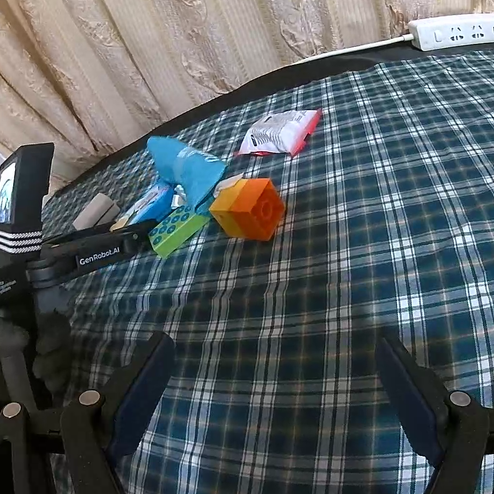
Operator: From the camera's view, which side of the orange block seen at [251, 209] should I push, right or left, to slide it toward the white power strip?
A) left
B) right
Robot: A
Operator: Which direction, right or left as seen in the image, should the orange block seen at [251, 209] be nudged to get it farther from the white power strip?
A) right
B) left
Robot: B
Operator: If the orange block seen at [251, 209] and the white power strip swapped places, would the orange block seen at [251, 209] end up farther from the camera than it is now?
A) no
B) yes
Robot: B
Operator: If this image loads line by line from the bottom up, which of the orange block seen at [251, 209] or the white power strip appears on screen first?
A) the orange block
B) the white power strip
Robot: A
